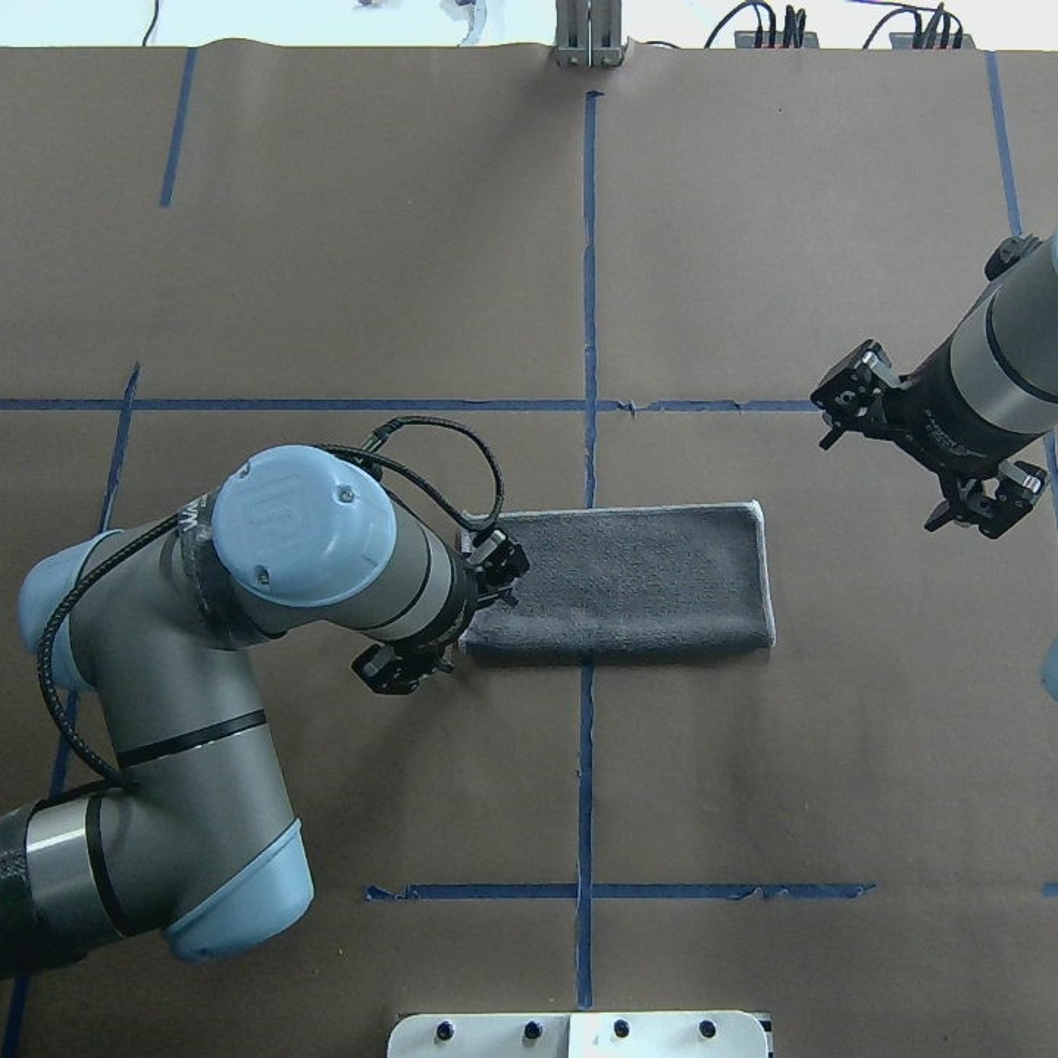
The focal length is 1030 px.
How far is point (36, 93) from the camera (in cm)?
101.9
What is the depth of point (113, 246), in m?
0.95
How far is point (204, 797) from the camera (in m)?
0.51
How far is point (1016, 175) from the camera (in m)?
0.99
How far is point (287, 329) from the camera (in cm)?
92.5
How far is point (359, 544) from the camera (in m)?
0.49
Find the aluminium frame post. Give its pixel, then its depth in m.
(588, 34), 0.992 m
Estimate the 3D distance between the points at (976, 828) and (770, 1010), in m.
0.20
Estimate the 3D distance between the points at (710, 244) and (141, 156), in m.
0.55
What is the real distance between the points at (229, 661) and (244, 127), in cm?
66.9
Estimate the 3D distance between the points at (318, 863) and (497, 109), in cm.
71.7
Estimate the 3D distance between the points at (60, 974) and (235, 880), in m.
0.34
